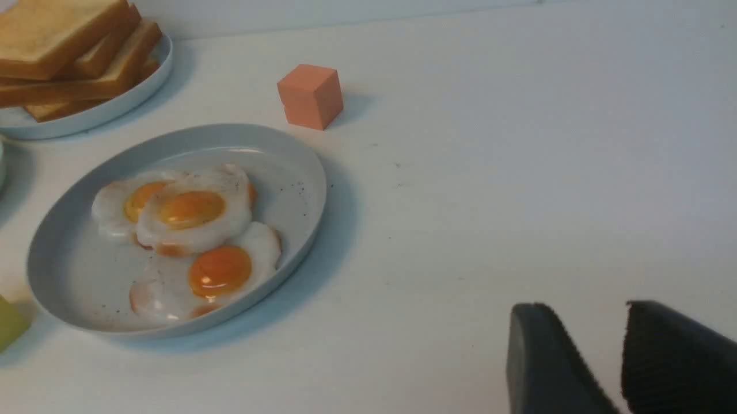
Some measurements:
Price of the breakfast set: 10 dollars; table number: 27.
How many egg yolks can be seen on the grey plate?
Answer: Three yolks
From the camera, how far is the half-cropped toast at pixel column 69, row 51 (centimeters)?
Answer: 43.1 cm
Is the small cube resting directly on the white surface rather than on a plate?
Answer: Yes, the cube is resting directly on the white surface.
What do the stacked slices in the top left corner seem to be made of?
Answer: The slices seem to be made of toasted bread.
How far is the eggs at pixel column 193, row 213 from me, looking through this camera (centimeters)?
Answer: 32.9 cm
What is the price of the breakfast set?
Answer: The breakfast set costs 10 dollars.
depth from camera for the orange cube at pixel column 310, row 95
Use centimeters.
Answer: 39.2 cm
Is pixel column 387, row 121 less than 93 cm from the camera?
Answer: Yes
